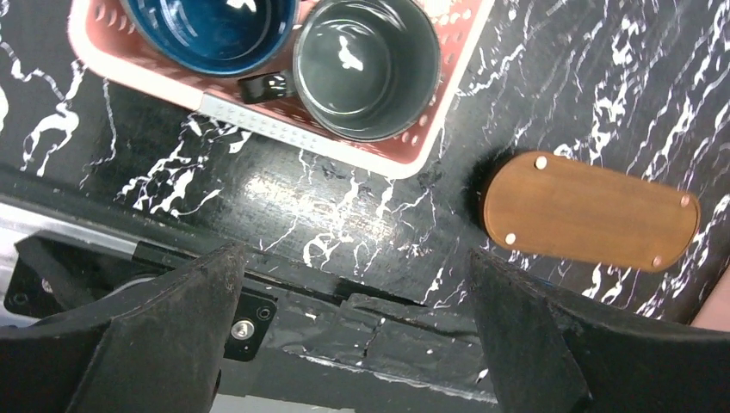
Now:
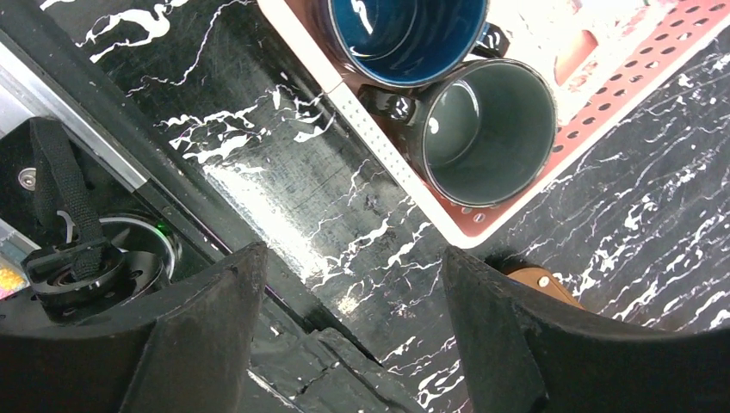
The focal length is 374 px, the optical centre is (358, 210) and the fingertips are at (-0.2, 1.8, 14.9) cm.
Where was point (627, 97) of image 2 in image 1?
out of view
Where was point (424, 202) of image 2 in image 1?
[347, 157]
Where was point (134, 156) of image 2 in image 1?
[119, 229]
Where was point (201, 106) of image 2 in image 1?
[139, 165]
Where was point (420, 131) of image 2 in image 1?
[299, 96]
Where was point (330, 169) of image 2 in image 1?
[276, 161]
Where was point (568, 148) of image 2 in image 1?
[464, 31]
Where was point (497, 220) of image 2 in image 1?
[429, 135]
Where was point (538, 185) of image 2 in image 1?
[453, 82]
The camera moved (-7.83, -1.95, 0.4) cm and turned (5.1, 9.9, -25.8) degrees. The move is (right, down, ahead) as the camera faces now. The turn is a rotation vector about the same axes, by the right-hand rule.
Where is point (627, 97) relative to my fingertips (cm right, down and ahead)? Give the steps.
Same point in image 1: out of view, so can't triangulate
Depth ≈ 25.3 cm
Right of the camera ≈ 18.5 cm
Down from the camera ≈ -7.8 cm
Offset = (right, down, depth) - fingertips = (18.5, -7.8, 25.3) - (-0.2, 1.8, 14.9) = (18.7, -9.6, 10.4) cm
Between the fingers? no
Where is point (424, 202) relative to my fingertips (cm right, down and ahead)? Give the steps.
Same point in image 1: (347, 157)
Lens distortion: small
Without the rotation = (347, 157) rotated by (-5.1, -9.9, 25.8) degrees = (301, 175)
Parallax in x = 301 - 424 = -123 px
Pixels from centre = 301 - 358 = -57 px
Depth = (focal length · move right - pixels from centre · move ahead) / parallax = (374 · (-7.83) - (-57) · 0.4) / (-123) = (-2928.42 - (-22.8)) / (-123) = -2905.62 / (-123) = 23.6 cm
Right of the camera = (x - centre x) · depth / focal length = (424 - 358) · 23.6 / 374 = 4.2 cm
Down from the camera = (y - centre y) · depth / focal length = (202 - 210) · 23.6 / 374 = -0.5 cm
Offset = (right, down, depth) - fingertips = (4.2, -0.5, 23.6) - (-0.2, 1.8, 14.9) = (4.4, -2.3, 8.7) cm
Between the fingers? no
